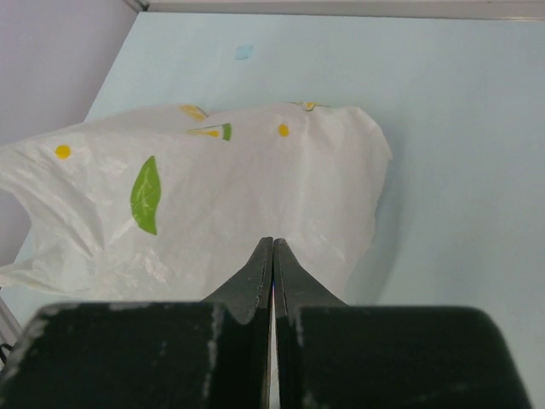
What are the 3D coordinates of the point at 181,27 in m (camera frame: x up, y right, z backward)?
(0.354, -0.187, -0.652)

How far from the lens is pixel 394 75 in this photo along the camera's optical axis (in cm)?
40.6

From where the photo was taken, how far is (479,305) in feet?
0.998

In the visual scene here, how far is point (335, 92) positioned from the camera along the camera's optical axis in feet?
1.445

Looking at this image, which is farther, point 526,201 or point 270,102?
point 270,102

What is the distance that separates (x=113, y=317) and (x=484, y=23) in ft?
1.555

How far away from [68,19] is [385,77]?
66.6 cm

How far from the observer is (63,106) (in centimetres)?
72.7

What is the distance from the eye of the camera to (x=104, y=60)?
2.488ft

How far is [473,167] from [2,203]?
0.866m

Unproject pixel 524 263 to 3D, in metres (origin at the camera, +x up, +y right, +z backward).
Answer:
(-0.051, 0.224, -0.296)

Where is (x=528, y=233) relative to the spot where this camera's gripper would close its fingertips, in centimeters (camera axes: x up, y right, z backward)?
(-0.7, 23.2, -15.2)

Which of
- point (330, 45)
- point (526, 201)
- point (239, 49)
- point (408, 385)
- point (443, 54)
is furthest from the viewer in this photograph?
point (239, 49)

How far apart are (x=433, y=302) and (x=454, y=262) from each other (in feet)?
0.144

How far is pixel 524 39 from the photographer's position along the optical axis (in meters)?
0.347

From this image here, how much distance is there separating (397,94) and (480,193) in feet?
0.500

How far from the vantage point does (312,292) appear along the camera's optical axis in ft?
0.279

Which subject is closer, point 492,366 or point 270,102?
point 492,366

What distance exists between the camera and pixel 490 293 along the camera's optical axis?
30.3cm

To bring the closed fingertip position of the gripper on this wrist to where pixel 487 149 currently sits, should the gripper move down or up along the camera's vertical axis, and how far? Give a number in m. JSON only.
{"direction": "up", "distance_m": 0.075}

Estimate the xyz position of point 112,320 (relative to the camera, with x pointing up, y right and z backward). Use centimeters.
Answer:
(-1.1, -1.6, -3.3)

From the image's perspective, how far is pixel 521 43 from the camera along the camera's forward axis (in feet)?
1.139

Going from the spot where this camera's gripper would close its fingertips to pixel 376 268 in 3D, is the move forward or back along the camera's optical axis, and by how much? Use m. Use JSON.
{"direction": "forward", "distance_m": 0.206}

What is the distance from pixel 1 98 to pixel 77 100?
13.7cm

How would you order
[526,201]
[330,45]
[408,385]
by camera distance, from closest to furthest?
[408,385] < [526,201] < [330,45]

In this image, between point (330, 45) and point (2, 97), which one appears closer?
point (330, 45)

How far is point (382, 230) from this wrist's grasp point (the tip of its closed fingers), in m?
0.245
